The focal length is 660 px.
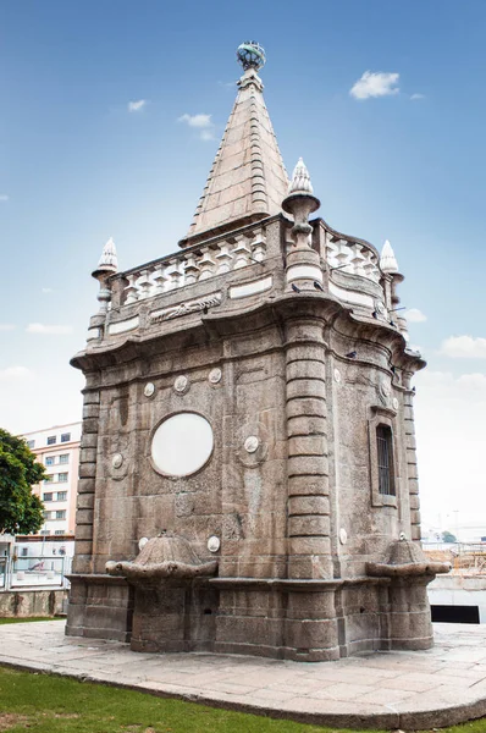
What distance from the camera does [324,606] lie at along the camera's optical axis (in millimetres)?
11586

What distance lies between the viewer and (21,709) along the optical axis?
8.65m

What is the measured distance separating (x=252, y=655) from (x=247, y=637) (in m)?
0.33

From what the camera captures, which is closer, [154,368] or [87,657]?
[87,657]

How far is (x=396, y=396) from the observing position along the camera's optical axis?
16828mm

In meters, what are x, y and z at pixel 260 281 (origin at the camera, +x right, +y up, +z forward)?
(0.38, 1.84, 14.30)

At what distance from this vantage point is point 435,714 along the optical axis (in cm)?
796

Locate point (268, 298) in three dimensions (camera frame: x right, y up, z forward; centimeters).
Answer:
(51, 138, 1341)

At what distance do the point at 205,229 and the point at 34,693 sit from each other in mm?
12393

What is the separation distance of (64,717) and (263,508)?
18.1ft

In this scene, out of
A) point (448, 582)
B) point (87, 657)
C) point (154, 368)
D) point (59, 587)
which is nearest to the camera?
point (87, 657)

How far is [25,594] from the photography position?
20859 millimetres

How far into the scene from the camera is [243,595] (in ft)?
41.0

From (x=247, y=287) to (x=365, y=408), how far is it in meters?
3.73

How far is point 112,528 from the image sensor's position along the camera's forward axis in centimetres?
1523

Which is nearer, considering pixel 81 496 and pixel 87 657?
pixel 87 657

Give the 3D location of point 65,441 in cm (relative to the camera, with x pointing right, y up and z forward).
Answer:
(-2134, -902, 7900)

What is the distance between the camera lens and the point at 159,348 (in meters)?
15.4

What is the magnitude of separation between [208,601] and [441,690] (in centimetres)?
529

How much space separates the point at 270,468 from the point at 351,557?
2.40 meters

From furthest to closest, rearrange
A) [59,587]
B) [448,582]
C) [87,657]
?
1. [448,582]
2. [59,587]
3. [87,657]

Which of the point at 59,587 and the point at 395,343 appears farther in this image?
the point at 59,587

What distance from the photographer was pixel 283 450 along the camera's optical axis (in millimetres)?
12828
